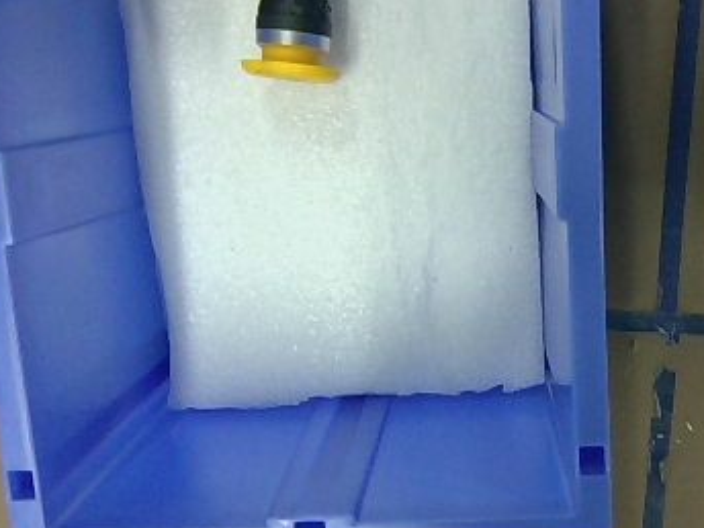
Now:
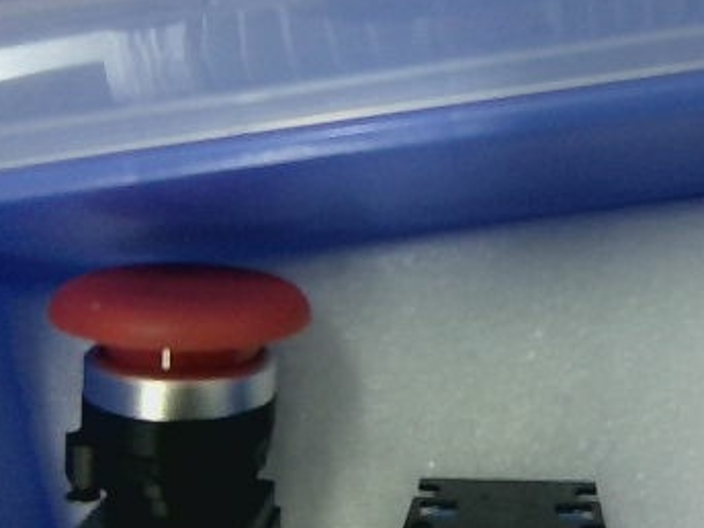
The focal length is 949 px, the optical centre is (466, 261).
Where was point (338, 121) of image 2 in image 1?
out of view
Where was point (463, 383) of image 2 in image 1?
out of view
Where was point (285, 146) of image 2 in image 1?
out of view
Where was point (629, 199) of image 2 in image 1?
out of view
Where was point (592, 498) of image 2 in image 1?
out of view
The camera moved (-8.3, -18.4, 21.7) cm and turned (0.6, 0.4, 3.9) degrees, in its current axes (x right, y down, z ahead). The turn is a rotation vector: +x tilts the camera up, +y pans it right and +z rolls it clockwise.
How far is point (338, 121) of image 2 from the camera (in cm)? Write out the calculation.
Same point in image 1: out of view, so can't triangulate
Depth by eye: about 13.0 cm
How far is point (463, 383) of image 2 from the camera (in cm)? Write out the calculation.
Same point in image 1: out of view, so can't triangulate
Depth by eye: about 17.5 cm
